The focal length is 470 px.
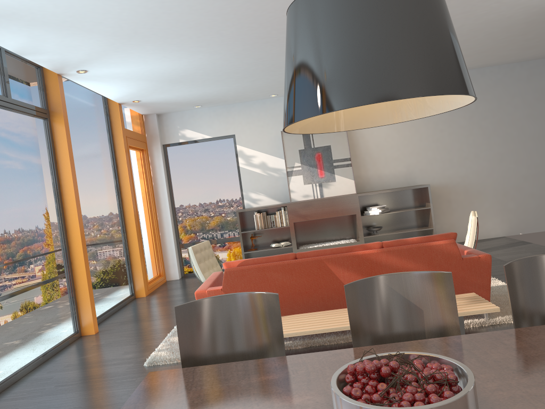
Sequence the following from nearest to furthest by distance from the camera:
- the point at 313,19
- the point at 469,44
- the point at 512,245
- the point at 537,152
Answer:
the point at 313,19 → the point at 469,44 → the point at 512,245 → the point at 537,152

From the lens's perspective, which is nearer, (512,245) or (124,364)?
(124,364)

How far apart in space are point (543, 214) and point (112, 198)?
763cm

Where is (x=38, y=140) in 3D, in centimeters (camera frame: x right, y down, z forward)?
(-266, -68, 536)

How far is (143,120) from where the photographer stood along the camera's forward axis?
8.80 m

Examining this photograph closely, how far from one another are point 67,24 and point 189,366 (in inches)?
136

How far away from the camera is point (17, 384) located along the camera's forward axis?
4272mm

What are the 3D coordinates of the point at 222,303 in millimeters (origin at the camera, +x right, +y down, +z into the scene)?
(-238, 488, 2230)

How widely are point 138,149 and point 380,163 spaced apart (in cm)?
444

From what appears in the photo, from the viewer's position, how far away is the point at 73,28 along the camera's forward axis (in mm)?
4337

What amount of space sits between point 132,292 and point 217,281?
3.39 m

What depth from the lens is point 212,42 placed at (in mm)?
5265

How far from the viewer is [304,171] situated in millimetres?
8620

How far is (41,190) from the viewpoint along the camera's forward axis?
528 cm

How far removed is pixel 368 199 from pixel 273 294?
6.83 meters

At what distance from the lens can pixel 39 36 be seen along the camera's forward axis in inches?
174

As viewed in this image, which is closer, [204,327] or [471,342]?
[471,342]

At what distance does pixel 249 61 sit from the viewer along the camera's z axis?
6.21 m

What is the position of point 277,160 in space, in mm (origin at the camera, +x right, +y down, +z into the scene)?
(85, -751, 8913)

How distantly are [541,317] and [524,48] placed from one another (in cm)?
689

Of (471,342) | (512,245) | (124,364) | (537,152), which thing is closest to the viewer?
(471,342)

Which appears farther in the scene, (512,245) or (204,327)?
(512,245)

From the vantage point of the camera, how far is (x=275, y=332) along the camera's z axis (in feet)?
6.97
